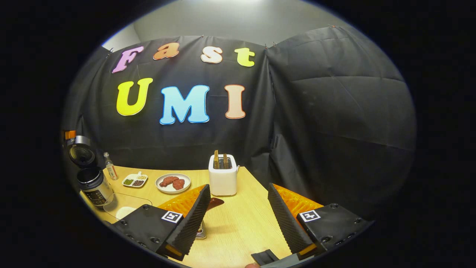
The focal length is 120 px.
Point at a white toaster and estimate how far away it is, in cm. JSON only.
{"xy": [223, 178], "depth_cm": 46.7}
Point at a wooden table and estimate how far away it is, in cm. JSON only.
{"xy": [242, 223], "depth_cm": 32.0}
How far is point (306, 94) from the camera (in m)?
0.674
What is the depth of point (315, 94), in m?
0.621
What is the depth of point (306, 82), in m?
0.655
